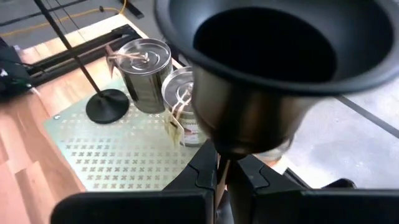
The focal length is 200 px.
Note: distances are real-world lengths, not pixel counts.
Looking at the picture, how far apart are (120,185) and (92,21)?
2250mm

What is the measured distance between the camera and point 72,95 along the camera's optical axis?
1.757 ft

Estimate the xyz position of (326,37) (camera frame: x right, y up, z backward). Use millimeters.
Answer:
(41, 25, -67)

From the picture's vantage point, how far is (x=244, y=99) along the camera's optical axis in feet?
0.16

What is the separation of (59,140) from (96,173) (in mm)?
86

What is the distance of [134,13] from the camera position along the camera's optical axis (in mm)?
2123

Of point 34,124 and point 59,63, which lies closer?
point 34,124

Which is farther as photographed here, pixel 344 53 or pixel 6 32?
pixel 6 32

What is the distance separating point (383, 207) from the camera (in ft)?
0.12

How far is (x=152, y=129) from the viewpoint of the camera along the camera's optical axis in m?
0.31

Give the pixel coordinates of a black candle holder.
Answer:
(274,56)

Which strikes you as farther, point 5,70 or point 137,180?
point 5,70

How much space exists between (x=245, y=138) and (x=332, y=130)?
1.59 metres

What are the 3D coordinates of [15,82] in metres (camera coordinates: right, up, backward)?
(-0.470, 0.078, -0.505)

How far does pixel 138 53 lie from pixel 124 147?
137 mm

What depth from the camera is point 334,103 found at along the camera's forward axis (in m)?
1.51

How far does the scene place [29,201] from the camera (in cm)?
38.1

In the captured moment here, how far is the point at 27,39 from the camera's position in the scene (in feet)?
6.02
